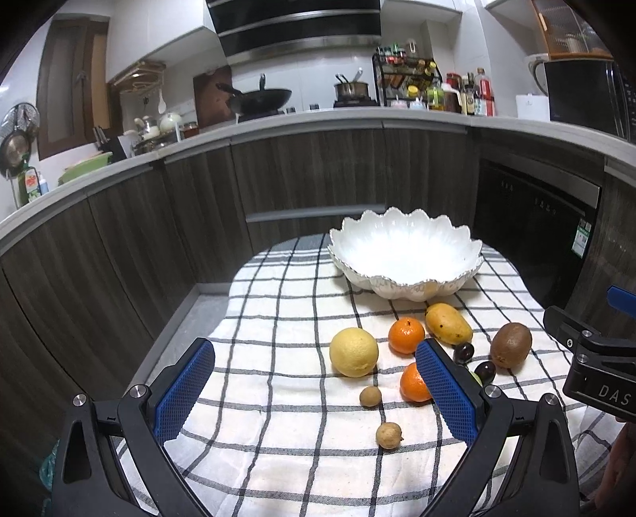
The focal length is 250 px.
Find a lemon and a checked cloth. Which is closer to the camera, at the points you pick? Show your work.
Lemon: at (354, 347), depth ≈ 24.2 cm
Checked cloth: at (277, 435), depth ≈ 20.4 cm
Comparison: 20.4 < 24.2
Answer: checked cloth
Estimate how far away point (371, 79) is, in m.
1.041
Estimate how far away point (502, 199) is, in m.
0.626
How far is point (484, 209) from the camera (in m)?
0.759
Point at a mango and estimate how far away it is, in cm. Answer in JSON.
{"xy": [445, 322], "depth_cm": 27.7}
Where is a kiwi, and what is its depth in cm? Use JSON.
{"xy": [511, 345], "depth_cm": 20.6}
